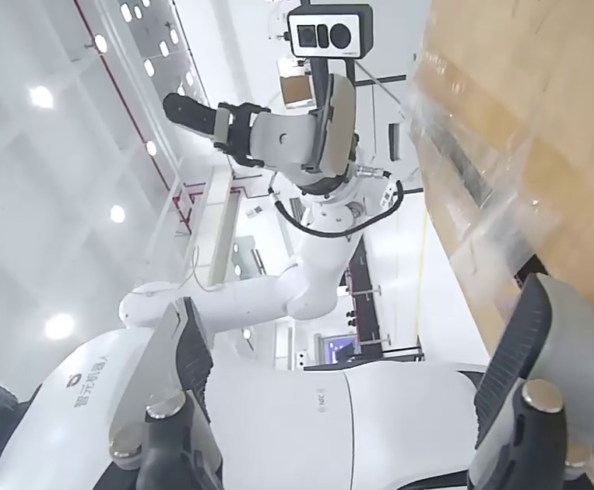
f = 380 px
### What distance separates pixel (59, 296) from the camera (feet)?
13.8 feet.

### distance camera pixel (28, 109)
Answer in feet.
13.6 feet.

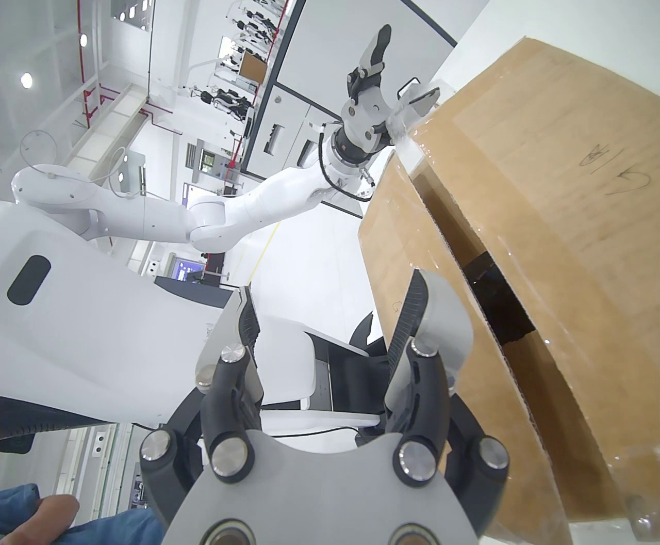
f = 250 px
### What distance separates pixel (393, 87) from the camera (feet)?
2.5 feet.

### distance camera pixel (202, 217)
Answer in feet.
1.7 feet.

